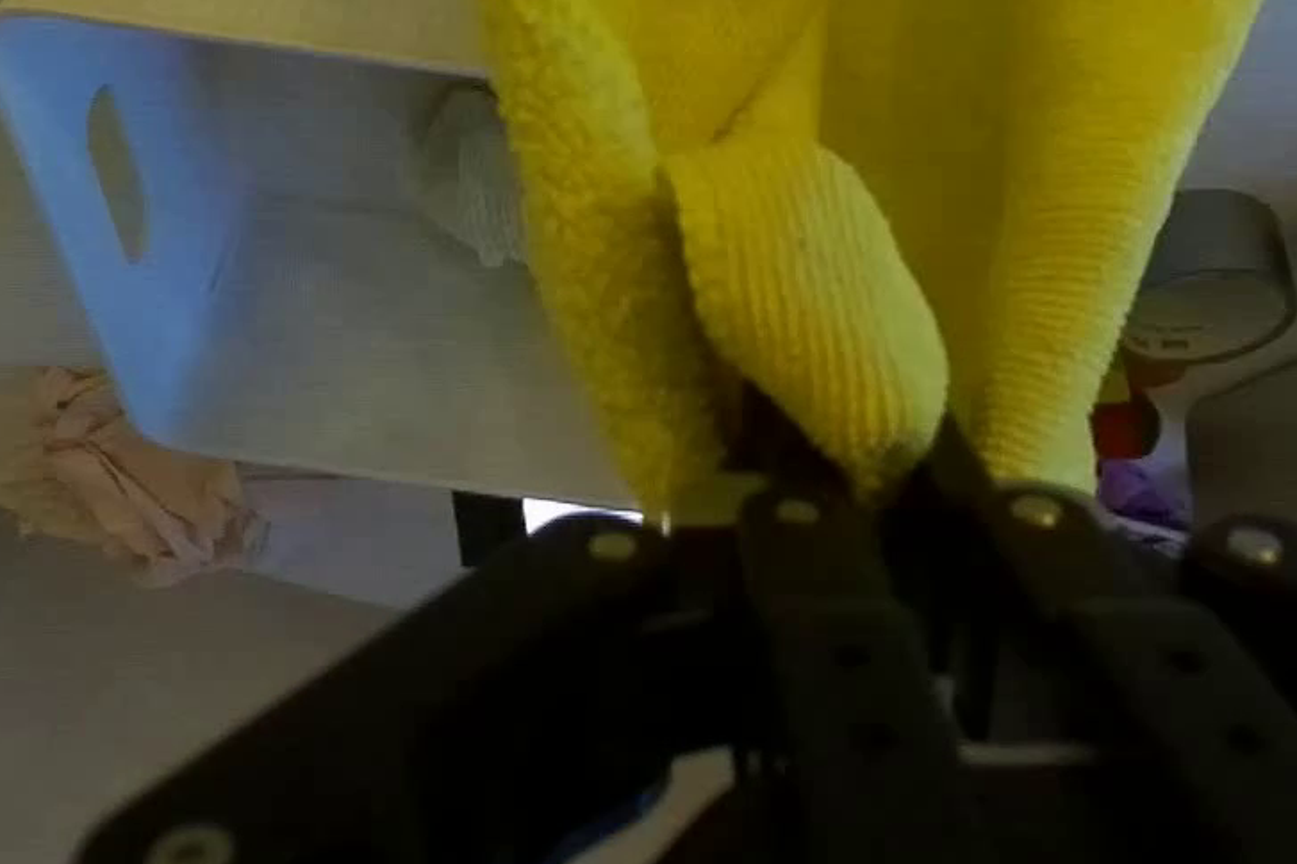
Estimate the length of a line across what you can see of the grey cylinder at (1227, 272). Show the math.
Real size ≈ 9.6 cm
Endpoints: (1194, 365), (1255, 199)
Size in the image = √((1255 − 1194)² + (365 − 199)²) = 177 px
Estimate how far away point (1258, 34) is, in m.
0.567
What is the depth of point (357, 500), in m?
0.985
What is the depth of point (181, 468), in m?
0.926
